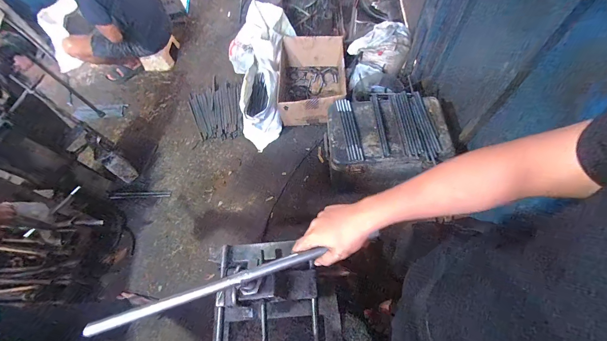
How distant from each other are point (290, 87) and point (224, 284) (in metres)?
1.502

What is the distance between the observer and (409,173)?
3.882 ft

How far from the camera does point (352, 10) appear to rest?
205.5 cm

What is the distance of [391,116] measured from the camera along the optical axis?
1209 mm

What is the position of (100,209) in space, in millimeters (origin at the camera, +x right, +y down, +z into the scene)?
(-1021, 199, 1405)

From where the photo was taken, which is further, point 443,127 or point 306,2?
point 306,2

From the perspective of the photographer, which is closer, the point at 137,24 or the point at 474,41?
the point at 474,41

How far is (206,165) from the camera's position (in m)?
1.630

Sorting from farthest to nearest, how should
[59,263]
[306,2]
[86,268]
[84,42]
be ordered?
[306,2] > [84,42] > [86,268] > [59,263]

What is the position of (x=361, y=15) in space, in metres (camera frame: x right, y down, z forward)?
(0.429, -1.147, 2.063)

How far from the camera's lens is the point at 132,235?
1477 mm

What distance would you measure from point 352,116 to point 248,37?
3.245 ft

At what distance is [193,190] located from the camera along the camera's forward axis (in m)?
1.574

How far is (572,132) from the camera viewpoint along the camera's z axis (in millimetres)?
301

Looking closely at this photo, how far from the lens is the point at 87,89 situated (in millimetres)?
1956

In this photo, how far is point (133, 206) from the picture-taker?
1516 mm

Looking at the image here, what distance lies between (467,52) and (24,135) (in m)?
1.913

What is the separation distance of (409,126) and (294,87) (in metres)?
0.849

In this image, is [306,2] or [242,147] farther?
[306,2]

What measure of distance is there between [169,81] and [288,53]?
886mm

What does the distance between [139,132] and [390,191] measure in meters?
1.789

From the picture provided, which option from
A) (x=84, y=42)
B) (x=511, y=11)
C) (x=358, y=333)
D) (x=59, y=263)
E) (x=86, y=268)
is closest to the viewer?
(x=358, y=333)

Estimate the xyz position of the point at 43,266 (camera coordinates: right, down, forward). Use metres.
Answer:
(-1.100, 0.407, 1.181)
